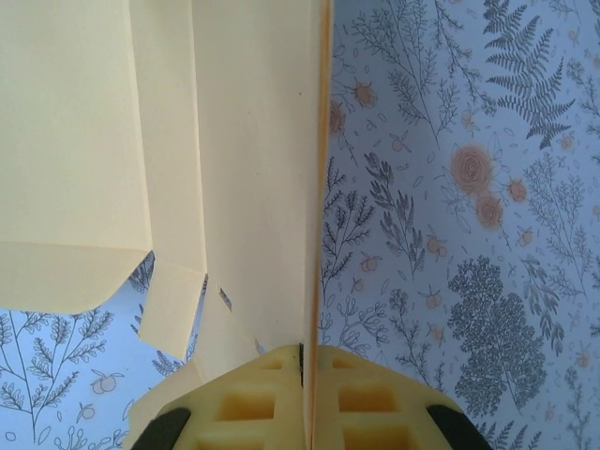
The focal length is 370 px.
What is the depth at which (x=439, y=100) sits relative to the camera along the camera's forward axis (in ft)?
1.026

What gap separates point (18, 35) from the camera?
0.172 m

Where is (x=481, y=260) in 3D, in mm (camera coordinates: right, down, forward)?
(160, 32, 327)

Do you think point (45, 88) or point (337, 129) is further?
point (337, 129)

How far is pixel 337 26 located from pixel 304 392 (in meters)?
0.285

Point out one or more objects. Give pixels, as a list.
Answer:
- paper box (234, 141)

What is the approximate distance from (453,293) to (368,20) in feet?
0.784

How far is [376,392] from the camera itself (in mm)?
70

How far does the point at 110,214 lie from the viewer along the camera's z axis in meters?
0.187

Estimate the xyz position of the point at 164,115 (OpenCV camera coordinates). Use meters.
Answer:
(-0.065, -0.051, 0.170)

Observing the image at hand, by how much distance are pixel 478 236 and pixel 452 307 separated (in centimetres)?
6.7

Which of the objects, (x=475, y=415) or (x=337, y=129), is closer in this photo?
(x=337, y=129)

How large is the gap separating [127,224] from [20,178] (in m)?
0.053

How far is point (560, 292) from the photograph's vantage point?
35.8cm

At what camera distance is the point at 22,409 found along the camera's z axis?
219 mm

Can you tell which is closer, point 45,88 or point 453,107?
point 45,88

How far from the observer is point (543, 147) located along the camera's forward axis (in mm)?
350

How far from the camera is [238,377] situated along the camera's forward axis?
0.239ft
